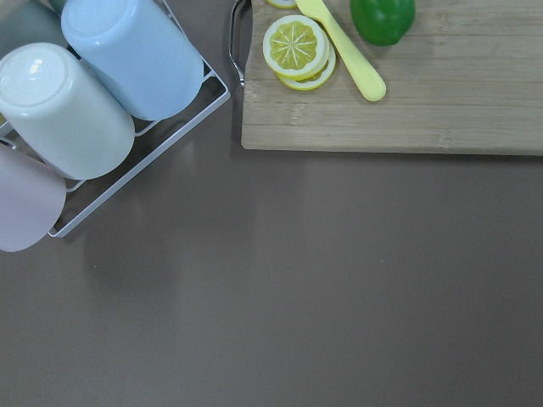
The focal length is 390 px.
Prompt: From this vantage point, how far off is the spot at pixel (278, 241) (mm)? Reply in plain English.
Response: The camera is separated from the spot at pixel (278, 241) by 380 millimetres.

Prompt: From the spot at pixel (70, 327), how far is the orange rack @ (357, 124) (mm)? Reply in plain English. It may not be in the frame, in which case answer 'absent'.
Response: absent

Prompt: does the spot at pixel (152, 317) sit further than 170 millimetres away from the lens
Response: yes

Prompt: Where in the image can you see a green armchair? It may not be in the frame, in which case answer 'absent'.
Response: absent

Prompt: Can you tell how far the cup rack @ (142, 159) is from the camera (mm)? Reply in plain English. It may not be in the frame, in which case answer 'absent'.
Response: Along the camera's viewing axis, the cup rack @ (142, 159) is 399 millimetres out.

